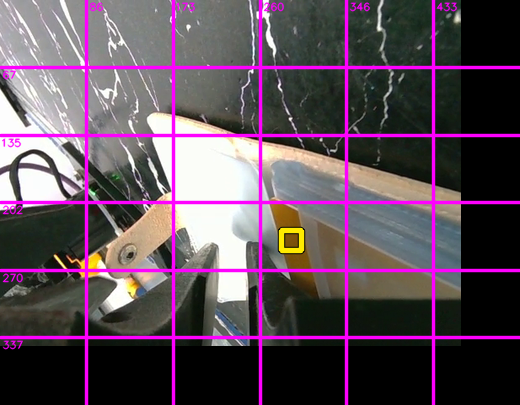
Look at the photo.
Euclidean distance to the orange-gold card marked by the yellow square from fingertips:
50mm
